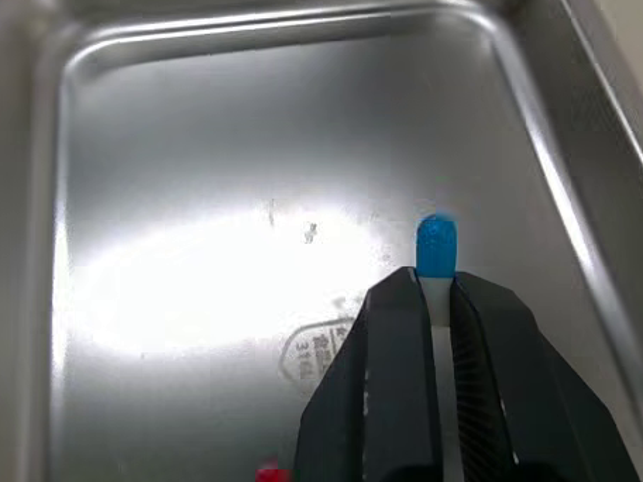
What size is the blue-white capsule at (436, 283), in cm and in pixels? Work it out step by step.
Physical size ≈ 2.1 cm
Opposite edges: (436, 214), (436, 326)
Apparent size = 326 − 214 = 112 px
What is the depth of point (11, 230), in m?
0.152
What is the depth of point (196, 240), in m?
0.167
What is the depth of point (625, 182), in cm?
16.9
